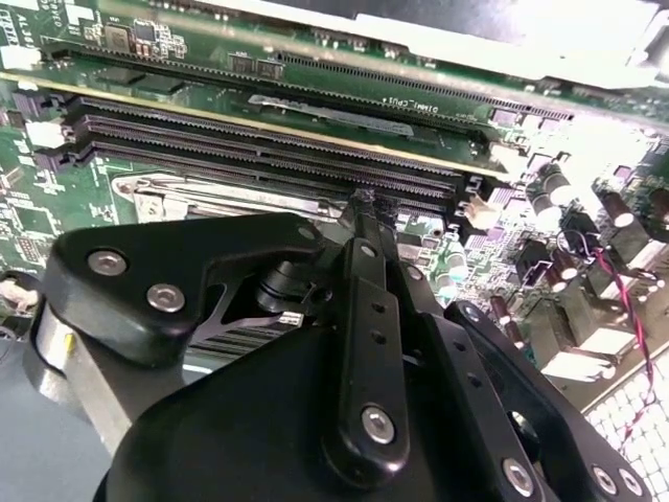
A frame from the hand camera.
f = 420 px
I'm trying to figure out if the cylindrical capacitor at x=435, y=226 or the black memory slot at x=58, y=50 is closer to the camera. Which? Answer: black memory slot
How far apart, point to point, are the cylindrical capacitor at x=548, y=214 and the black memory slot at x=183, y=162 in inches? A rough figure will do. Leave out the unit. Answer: 5
